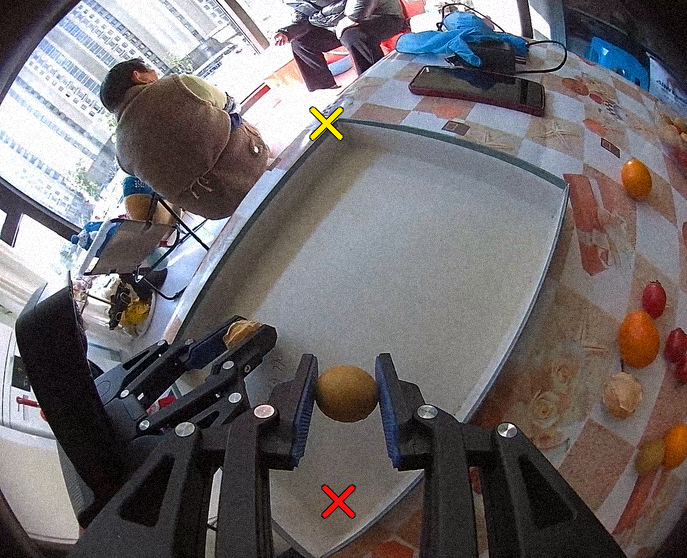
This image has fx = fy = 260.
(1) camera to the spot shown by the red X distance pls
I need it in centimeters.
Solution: The camera is 13.7 centimeters from the spot shown by the red X.
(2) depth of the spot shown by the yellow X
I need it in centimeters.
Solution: That's 26.2 centimeters.
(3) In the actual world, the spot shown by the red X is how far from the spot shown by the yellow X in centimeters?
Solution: That's roughly 36.0 centimeters.
